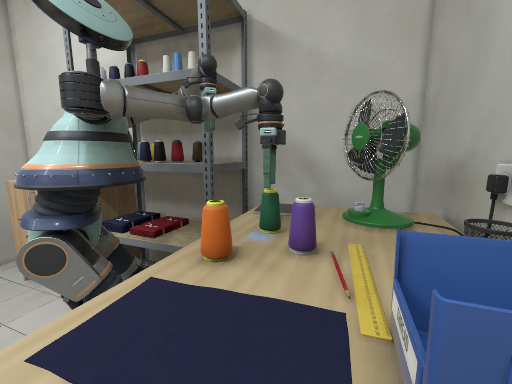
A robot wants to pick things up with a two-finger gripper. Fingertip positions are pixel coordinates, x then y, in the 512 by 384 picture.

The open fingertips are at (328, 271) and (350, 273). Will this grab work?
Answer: Yes

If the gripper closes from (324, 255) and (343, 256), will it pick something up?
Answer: No

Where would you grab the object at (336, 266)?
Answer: [[330, 271], [346, 272]]

